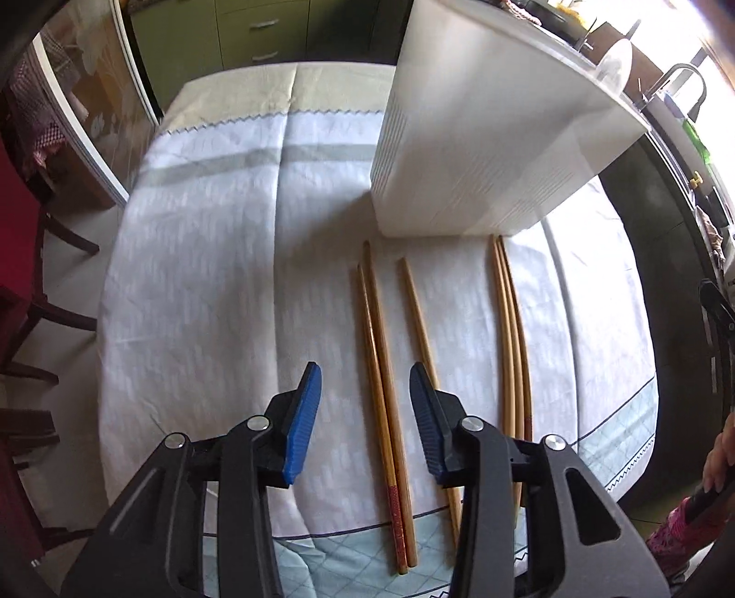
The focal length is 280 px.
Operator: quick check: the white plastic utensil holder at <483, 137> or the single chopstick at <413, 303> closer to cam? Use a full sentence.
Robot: Measured from the camera, the closer of the white plastic utensil holder at <483, 137> and the single chopstick at <413, 303> is the white plastic utensil holder.
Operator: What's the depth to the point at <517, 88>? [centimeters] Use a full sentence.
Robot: The distance between the lens and the point at <517, 88> is 7.1 centimeters.
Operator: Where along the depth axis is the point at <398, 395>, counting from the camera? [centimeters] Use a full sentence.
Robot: The distance from the camera to the point at <398, 395> is 17.0 centimeters.
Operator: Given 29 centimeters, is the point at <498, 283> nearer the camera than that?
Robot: yes
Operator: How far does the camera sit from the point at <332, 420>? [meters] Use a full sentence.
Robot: The point at <332, 420> lies at roughly 0.160 meters from the camera.
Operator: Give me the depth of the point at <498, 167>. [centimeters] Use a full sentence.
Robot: Measured from the camera, the point at <498, 167> is 12.3 centimeters away.
